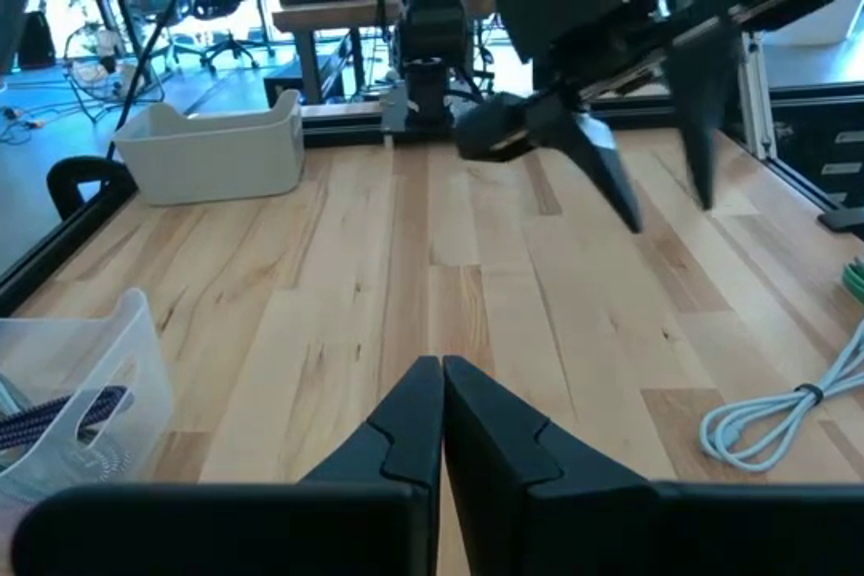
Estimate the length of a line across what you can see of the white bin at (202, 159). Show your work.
Real size ~ 19.1 cm
Opposite edges: (124, 159), (301, 140)
Size in pixels = sqrt((301 - 124)**2 + (159 - 140)**2) = 178 px
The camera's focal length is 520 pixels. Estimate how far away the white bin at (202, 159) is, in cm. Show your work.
Depth = focal length * real size / size in pixels = 520 * 19.1 / 178 = 55.8 cm
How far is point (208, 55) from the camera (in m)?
3.781
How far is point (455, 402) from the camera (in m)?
0.086
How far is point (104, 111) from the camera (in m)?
3.633
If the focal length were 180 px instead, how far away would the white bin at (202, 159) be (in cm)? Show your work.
Depth = focal length * real size / size in pixels = 180 * 19.1 / 178 = 19.3 cm
